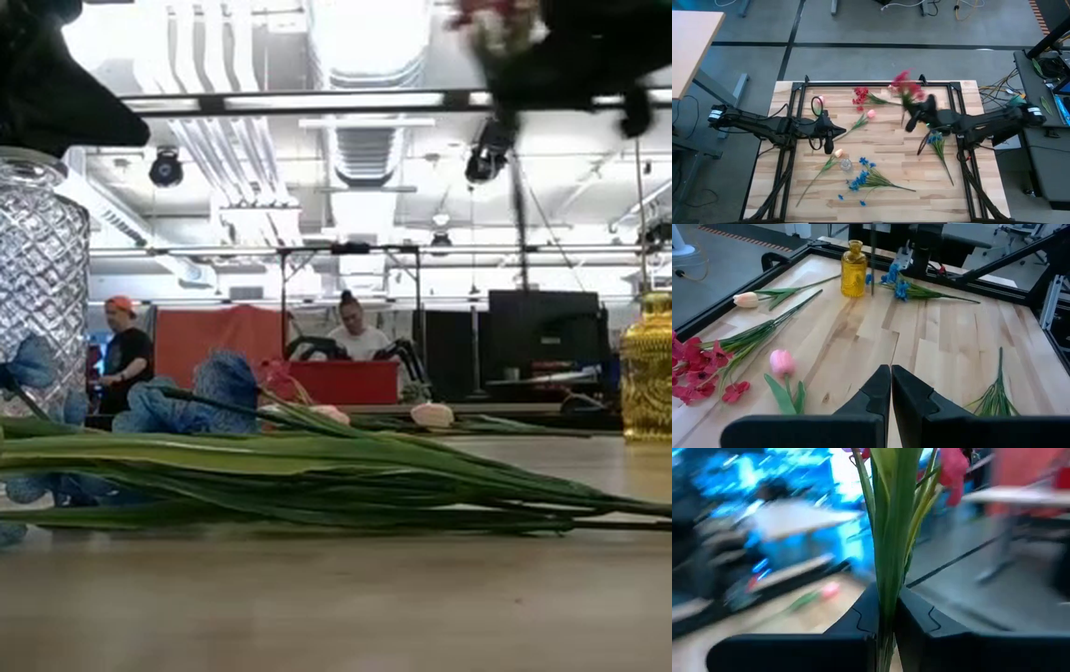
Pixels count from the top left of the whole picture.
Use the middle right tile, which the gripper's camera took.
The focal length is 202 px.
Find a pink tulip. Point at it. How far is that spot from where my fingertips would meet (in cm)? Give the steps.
Where the fingertips would meet: at (891, 373), depth: about 11.0 cm
Pink tulip: at (783, 362), depth: about 31.4 cm
Ahead = object depth - fingertip depth = 31.4 - 11.0 = 20.4 cm
Right of the fingertips: about -15.0 cm
Down from the fingertips: about 1.9 cm
Total distance = sqrt(ahead^2 + right^2 + down^2) = sqrt(20.4^2 + (-15.0)^2 + 1.9^2) = 25.4 cm
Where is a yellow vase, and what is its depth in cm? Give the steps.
Location: (853, 277)
Edges: (853, 297), (854, 239)
Size in pixels = sqrt((854 - 853)^2 + (297 - 239)^2) = 58 px
True size: about 13.3 cm
Distance from the camera = focal length * true size / size in pixels = 202 * 13.3 / 58 = 46.3 cm
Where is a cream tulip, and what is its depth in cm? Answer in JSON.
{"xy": [746, 299], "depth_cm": 41.8}
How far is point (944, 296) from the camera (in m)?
0.57
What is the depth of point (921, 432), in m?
0.06
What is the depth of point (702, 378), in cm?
28.3
